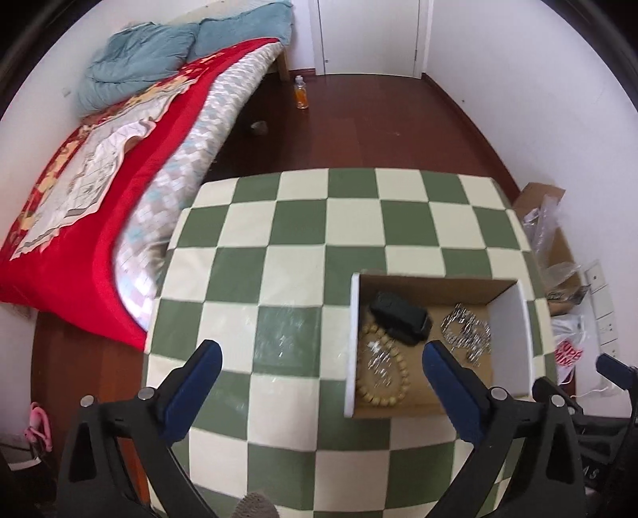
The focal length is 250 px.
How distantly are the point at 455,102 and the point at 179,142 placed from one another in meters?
1.713

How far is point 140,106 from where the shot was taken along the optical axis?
0.666 m

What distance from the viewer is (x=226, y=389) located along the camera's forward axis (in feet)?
0.771

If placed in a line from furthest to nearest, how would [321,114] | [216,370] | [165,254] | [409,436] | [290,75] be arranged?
[290,75]
[321,114]
[165,254]
[409,436]
[216,370]

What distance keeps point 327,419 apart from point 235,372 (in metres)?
0.112

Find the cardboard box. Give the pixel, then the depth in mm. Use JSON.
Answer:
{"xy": [512, 339], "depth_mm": 190}

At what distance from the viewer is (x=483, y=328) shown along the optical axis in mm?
240

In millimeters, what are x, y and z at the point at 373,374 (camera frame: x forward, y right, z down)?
(233, 55, 108)

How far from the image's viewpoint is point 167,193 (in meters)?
0.385

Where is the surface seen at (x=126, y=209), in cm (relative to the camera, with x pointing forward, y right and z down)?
(32.1, -34.2, -10.7)

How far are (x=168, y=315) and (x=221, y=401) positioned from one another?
0.448 ft

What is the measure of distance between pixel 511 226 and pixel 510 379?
0.812ft

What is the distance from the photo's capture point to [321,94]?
1407 mm

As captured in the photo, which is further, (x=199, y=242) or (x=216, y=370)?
(x=199, y=242)

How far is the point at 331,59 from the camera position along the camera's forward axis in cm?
149.9

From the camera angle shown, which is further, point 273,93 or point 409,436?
point 273,93

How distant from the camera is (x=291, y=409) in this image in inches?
8.80

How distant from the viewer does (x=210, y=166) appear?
49.9 centimetres
